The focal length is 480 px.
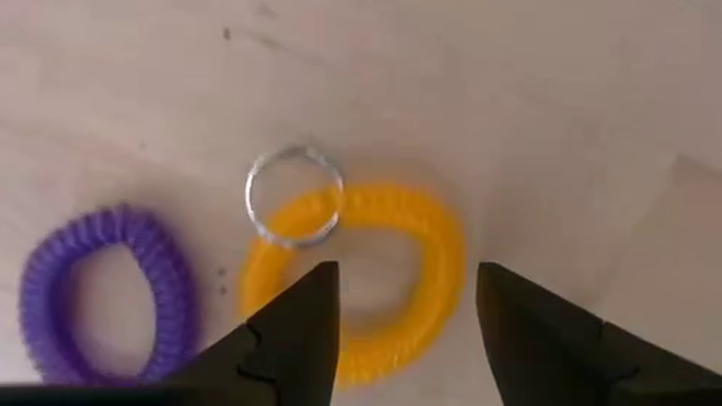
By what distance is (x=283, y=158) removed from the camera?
11.6 centimetres

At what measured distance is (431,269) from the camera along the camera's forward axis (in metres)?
0.116

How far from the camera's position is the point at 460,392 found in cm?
12.8

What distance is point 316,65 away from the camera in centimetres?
11.1

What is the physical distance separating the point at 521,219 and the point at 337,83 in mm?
55

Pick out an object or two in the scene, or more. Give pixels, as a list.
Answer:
- small metal split ring [294, 193]
- purple coil ring [100, 293]
- yellow coil ring [358, 286]

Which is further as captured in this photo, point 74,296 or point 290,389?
point 74,296

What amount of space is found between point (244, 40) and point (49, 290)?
0.262 feet

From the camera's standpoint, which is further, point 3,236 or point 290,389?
point 3,236

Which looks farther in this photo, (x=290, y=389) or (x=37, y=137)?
(x=37, y=137)

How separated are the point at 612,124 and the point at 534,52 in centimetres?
2.5

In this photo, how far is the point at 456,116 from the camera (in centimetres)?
11.2

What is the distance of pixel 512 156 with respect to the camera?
11.3 cm

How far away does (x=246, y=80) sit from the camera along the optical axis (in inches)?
4.41

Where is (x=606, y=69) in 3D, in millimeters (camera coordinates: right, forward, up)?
(56, 108, 30)

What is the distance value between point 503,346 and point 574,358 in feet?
0.084

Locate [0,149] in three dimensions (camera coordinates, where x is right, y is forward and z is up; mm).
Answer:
(-89, 119, 13)

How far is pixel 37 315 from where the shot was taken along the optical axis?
12.3 centimetres
